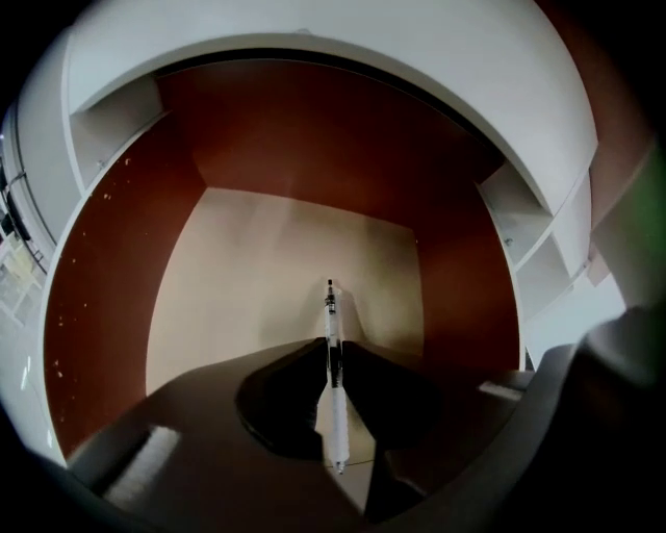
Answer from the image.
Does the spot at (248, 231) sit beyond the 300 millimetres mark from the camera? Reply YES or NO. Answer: NO
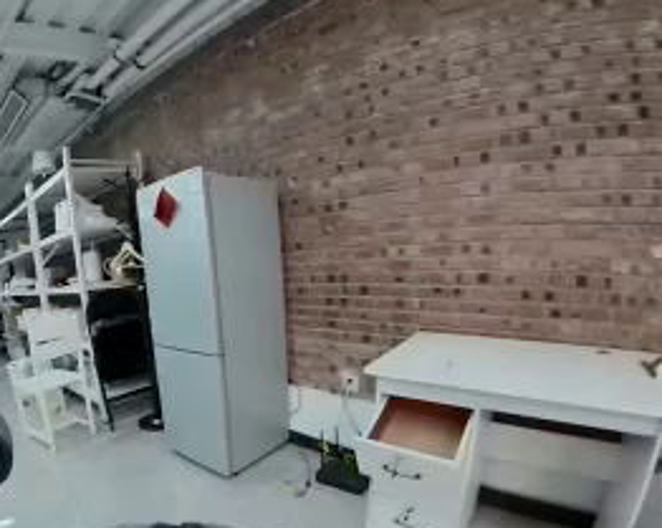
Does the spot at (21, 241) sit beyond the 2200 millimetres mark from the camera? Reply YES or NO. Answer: YES
